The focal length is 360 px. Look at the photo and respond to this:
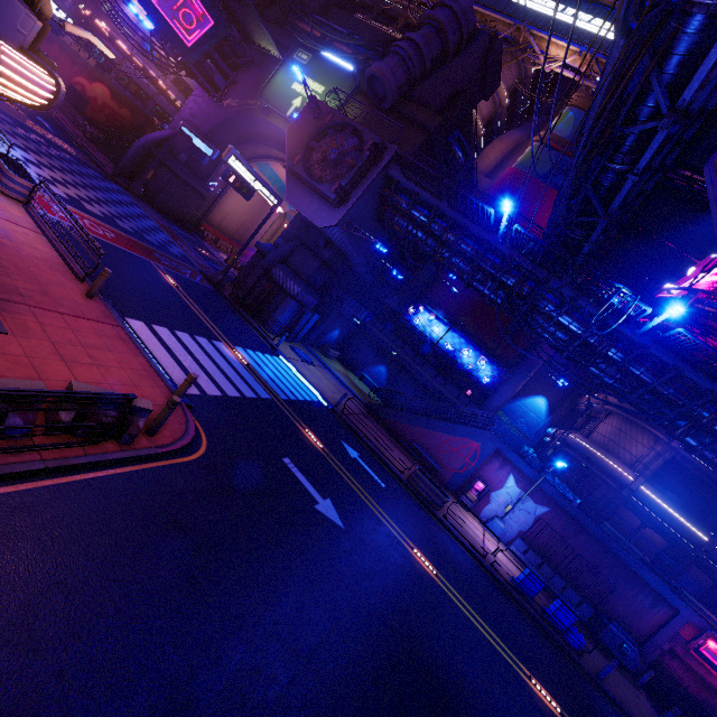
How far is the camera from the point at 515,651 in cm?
1241

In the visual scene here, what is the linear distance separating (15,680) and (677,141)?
22.9 metres

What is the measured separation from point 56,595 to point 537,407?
4268 centimetres

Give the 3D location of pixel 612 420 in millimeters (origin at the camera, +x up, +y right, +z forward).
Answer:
(-4870, 19874, 28078)

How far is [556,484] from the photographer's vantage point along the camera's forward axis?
22500mm

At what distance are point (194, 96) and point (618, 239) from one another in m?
37.2

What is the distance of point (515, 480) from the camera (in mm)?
22641

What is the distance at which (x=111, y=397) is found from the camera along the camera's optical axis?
6.28m

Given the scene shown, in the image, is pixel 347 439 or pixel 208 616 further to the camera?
pixel 347 439

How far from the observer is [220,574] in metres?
6.71

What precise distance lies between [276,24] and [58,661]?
42509 mm

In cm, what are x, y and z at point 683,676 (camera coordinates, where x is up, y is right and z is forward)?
(-1714, 1756, 1934)

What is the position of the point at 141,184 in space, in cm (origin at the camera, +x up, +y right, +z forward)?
(1508, -1876, 3103)

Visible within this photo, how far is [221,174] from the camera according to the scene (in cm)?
1973

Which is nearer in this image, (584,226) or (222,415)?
(222,415)

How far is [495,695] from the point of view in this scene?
9617mm

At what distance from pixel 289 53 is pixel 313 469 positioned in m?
33.6

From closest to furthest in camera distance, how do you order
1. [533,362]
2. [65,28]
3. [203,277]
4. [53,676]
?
[53,676]
[65,28]
[203,277]
[533,362]

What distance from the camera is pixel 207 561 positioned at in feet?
22.1

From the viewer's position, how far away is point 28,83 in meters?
6.30

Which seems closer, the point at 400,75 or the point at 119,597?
the point at 119,597

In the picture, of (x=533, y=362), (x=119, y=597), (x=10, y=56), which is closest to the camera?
(x=119, y=597)

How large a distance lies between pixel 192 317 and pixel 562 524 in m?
23.8
